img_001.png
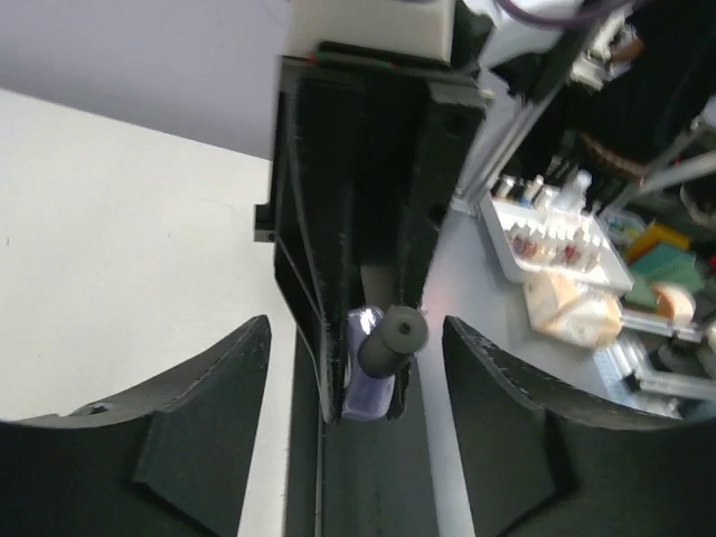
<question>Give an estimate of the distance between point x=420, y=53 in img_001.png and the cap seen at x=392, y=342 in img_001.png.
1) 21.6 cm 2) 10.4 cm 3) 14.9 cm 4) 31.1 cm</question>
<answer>2</answer>
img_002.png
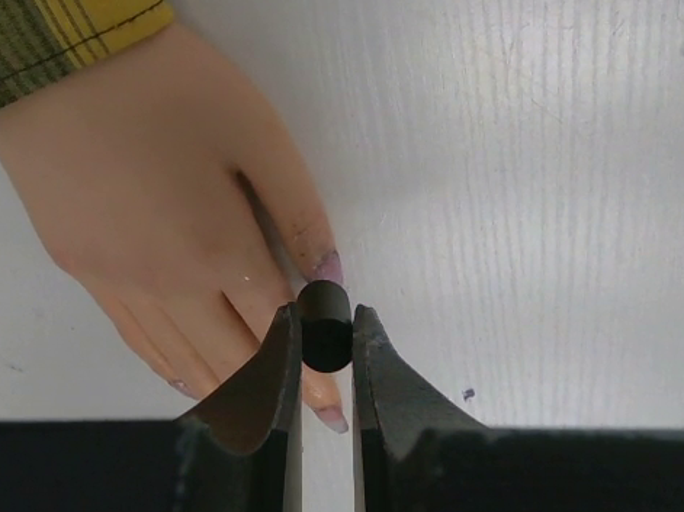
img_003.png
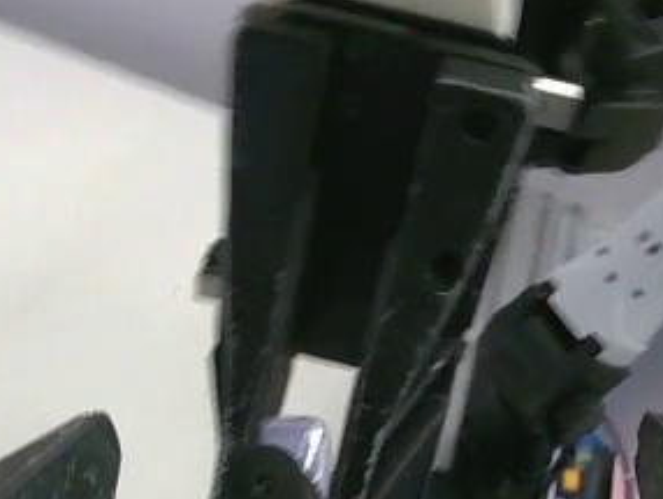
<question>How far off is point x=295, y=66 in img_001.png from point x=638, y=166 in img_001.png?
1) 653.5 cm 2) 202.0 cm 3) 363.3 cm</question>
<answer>2</answer>
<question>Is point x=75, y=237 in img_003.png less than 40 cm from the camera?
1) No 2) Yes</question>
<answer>1</answer>
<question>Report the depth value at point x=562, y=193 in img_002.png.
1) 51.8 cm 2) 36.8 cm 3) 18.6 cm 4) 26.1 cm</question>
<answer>3</answer>
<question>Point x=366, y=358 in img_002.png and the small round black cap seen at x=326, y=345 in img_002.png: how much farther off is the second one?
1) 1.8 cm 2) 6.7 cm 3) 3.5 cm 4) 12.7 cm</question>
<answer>3</answer>
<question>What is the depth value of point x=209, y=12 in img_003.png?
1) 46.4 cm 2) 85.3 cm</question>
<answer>2</answer>
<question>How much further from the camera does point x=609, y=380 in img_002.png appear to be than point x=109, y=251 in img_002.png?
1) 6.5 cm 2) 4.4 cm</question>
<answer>2</answer>
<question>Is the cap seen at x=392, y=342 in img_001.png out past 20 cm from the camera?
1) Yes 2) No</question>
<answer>2</answer>
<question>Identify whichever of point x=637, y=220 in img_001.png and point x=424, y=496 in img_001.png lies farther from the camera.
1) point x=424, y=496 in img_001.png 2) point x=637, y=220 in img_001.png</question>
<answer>2</answer>
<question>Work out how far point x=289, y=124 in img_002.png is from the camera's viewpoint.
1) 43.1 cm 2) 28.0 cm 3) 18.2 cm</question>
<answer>3</answer>
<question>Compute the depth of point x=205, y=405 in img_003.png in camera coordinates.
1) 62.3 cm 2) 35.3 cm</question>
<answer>1</answer>
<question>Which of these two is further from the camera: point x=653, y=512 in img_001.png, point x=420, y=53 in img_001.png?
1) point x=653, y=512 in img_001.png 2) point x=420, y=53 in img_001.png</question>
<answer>2</answer>
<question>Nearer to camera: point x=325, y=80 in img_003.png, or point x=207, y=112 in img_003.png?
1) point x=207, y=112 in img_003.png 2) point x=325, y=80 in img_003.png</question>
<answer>2</answer>
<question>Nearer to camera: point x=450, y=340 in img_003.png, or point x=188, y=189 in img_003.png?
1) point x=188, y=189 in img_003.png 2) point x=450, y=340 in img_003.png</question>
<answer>2</answer>
